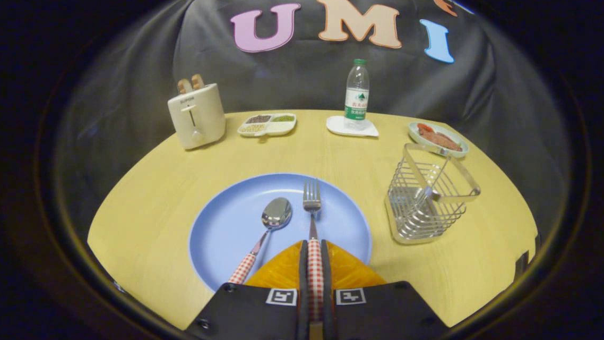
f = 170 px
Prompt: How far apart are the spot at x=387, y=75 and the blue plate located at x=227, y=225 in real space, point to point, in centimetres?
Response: ~79.5 centimetres.

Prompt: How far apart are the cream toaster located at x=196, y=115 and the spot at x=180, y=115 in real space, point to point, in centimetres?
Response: ~4.7 centimetres.

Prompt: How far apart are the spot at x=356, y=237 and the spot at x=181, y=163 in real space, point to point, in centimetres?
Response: ~42.9 centimetres.

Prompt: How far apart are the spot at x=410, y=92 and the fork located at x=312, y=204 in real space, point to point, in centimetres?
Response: ~74.9 centimetres.

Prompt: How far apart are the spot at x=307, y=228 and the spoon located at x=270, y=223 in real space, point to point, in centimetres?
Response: ~4.6 centimetres.

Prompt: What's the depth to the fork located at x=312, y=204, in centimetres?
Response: ~20.7 centimetres.

